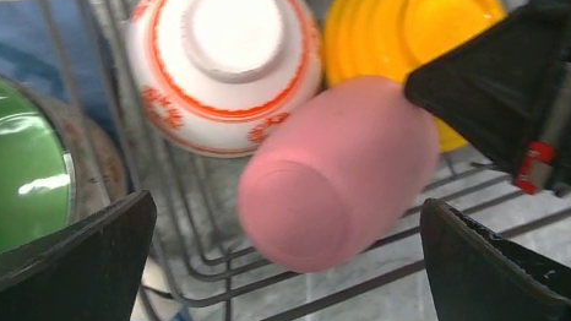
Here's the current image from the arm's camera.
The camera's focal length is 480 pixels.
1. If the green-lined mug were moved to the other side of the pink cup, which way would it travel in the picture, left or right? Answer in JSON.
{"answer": "right"}
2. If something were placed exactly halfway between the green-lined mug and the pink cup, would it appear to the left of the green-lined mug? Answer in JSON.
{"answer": "no"}
